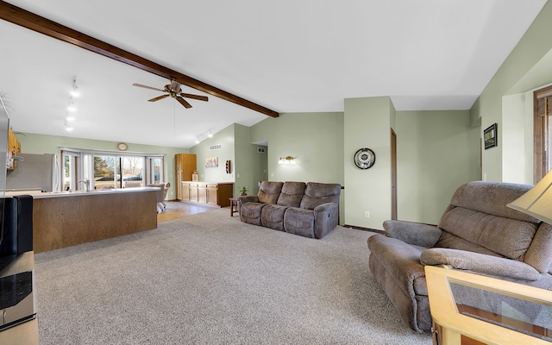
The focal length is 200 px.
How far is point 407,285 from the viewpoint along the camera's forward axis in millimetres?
1399

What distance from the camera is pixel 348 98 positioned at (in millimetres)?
4215

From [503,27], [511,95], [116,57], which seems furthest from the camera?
[116,57]

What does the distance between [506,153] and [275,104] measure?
14.1 ft

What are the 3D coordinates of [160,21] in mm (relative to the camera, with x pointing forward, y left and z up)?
(2359, 1343, 1755)

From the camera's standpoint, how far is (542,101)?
7.43 ft

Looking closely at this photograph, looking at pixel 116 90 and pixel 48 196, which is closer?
pixel 48 196

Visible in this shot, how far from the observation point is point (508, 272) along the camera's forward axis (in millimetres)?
1250

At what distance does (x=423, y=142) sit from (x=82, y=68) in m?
6.61

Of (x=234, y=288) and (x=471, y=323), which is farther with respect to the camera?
(x=234, y=288)

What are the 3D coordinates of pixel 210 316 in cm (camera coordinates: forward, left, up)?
(166, 53, -118)

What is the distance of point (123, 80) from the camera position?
152 inches

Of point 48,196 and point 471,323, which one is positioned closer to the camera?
point 471,323

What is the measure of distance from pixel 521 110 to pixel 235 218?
5235 millimetres

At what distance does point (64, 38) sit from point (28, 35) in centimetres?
51

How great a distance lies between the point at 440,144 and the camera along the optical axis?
4297 millimetres

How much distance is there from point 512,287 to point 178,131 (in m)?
7.62

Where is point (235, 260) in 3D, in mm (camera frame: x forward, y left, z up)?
(2707, 537, -1183)

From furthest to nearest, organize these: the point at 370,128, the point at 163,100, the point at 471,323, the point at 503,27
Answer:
the point at 163,100, the point at 370,128, the point at 503,27, the point at 471,323

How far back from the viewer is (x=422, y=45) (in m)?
2.32

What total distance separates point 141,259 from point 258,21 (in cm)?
334

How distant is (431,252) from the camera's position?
1404 mm

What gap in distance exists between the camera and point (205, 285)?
211 centimetres
